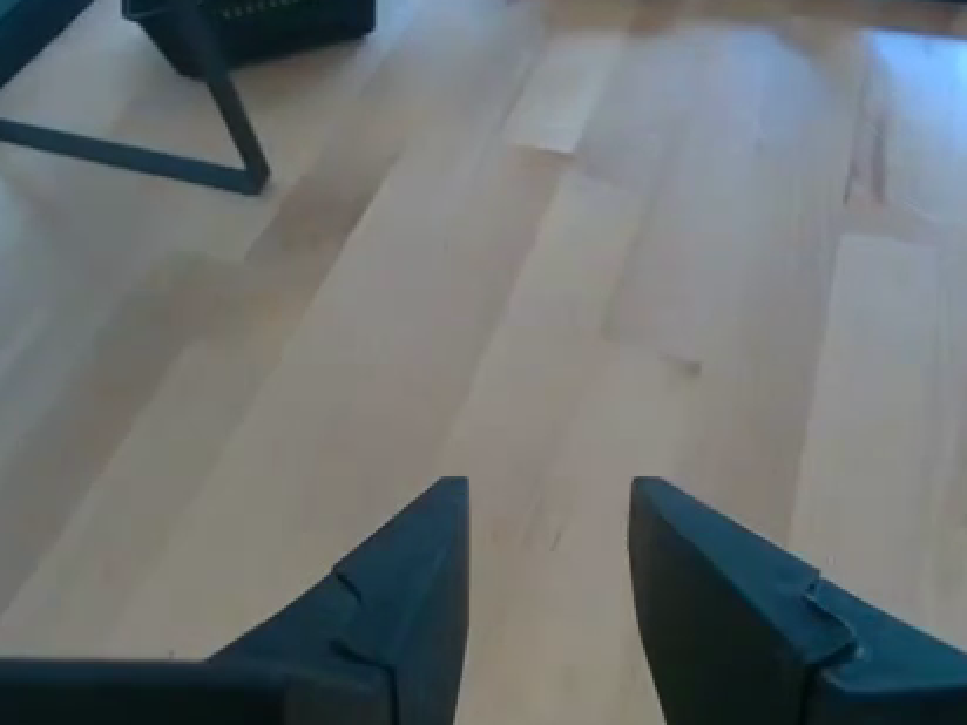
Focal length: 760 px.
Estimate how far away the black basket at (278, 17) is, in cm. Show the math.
Actual size ≈ 14.7 cm
Opposite edges: (123, 14), (374, 14)
Apparent size = 374 - 123 = 251 px
Distance = focal length * actual size / apparent size = 760 * 14.7 / 251 = 44.5 cm
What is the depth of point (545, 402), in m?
0.332
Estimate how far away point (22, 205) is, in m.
0.434
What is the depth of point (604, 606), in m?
0.282
